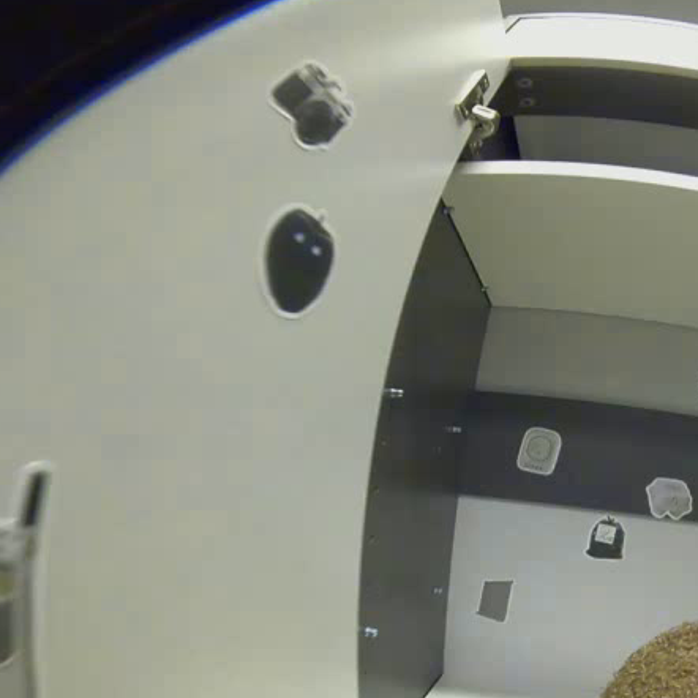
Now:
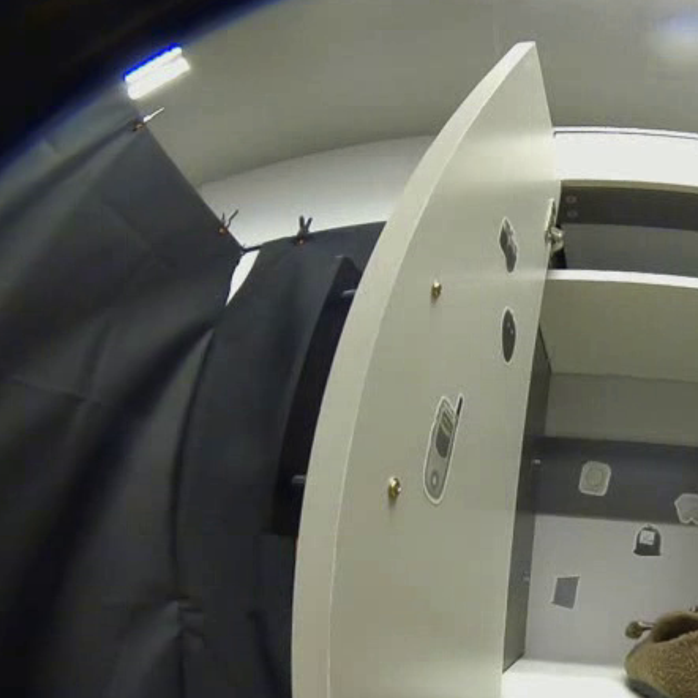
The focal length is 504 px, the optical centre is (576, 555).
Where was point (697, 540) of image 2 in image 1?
[671, 541]
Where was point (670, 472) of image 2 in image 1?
[642, 448]
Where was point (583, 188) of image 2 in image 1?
[544, 69]
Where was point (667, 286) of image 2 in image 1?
[657, 184]
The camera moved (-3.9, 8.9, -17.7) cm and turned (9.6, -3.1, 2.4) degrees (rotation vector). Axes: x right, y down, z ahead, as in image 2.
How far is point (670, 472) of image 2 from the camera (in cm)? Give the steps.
In image 1: (642, 448)
Lens distortion: too large to triangulate
Depth ≈ 68.3 cm
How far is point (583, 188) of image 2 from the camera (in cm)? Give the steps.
In image 1: (544, 69)
Lens distortion: too large to triangulate
Depth ≈ 46.3 cm
